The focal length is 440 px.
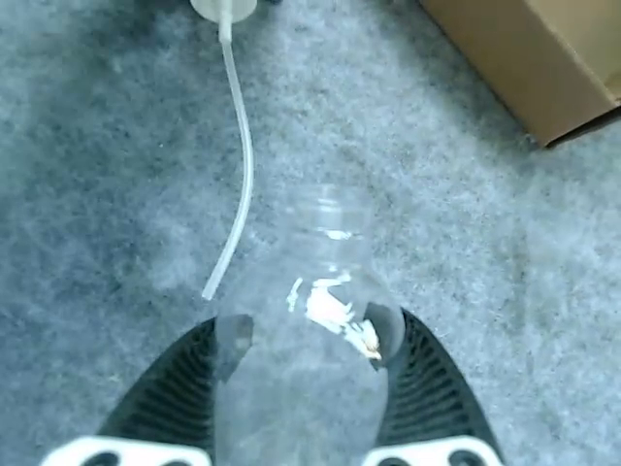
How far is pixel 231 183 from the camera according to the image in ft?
0.51

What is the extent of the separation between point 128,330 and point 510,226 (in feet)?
0.47

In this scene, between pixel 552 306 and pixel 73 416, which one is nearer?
pixel 73 416

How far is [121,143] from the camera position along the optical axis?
0.15 m

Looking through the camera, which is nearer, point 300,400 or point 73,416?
point 300,400

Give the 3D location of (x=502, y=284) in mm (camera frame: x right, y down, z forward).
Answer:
(69, 20, 167)

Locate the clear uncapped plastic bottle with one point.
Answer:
(320, 262)

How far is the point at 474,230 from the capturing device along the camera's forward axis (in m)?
0.17

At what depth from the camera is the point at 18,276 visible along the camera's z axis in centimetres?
13.6

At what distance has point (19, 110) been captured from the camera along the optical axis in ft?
0.47

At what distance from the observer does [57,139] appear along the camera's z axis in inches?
5.73

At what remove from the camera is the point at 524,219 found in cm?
17.4

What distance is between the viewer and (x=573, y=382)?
16.6 centimetres

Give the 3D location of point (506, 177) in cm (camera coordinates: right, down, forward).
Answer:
(7.4, -2.3, 17.6)

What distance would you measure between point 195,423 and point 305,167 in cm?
9.8

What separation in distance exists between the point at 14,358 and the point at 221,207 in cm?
7.7

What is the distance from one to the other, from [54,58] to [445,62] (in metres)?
0.15
